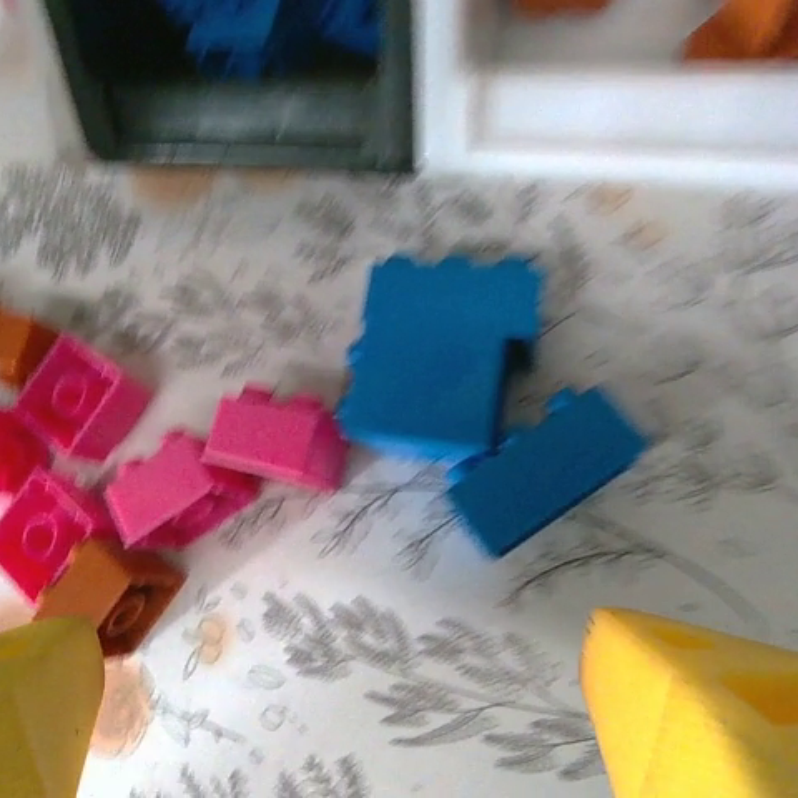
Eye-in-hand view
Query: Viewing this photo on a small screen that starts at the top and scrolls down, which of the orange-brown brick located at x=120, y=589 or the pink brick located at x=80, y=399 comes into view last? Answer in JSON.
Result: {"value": "the orange-brown brick"}
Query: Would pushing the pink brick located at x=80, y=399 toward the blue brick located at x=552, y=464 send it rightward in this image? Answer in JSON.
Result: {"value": "yes"}
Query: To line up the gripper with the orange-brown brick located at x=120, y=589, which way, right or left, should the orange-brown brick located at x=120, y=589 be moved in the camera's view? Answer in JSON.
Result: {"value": "right"}
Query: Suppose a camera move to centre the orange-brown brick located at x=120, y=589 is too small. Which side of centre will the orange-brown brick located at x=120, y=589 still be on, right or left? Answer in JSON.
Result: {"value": "left"}
